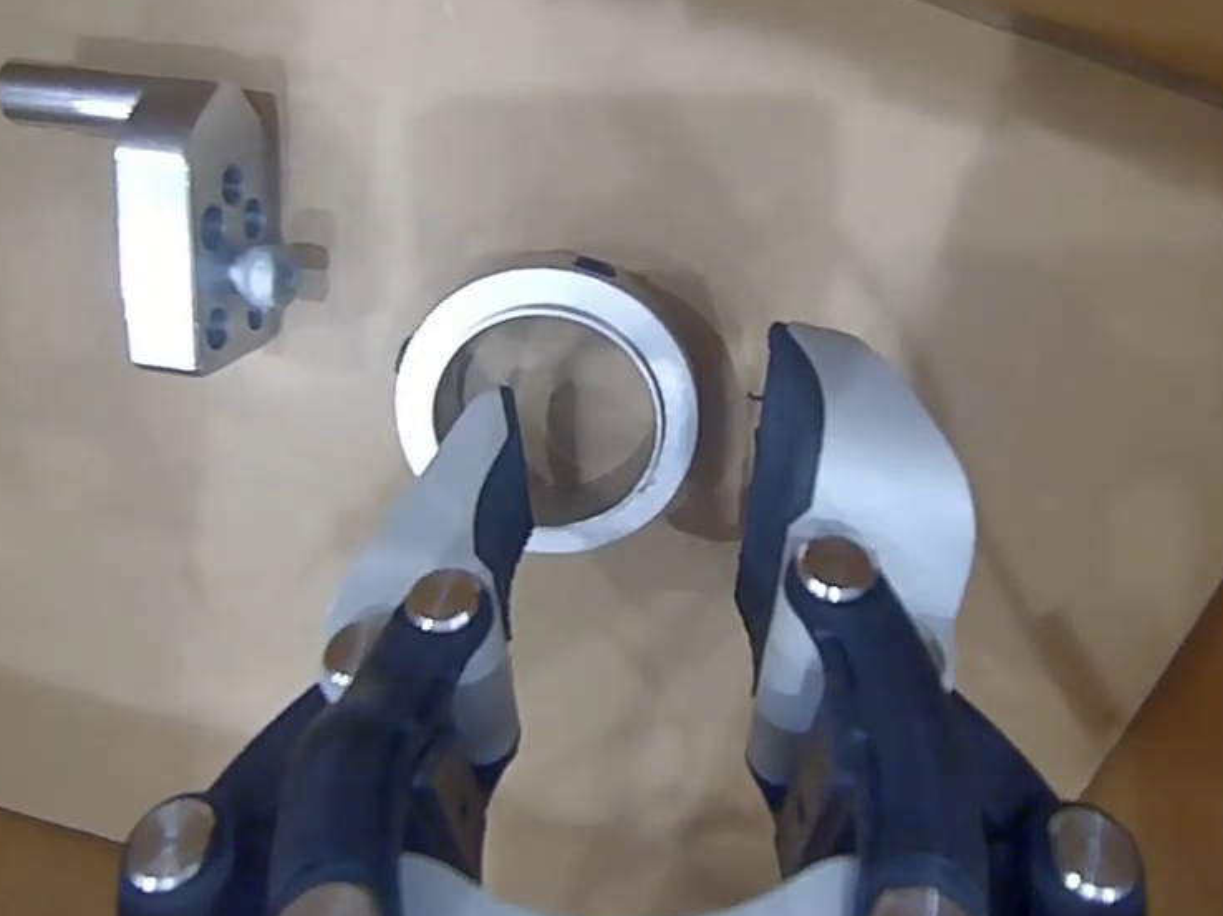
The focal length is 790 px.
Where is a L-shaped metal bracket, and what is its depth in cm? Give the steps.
Location: (186, 219)
Edge pixels: (120, 72), (260, 345)
Span in the image = √((260 - 120)² + (345 - 72)²) = 307 px
True span ≈ 4.4 cm
Distance = focal length × true span / span in the image = 790 × 4.4 / 307 = 11.3 cm
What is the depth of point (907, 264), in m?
0.13
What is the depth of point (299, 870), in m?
0.06
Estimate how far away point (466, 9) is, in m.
0.12
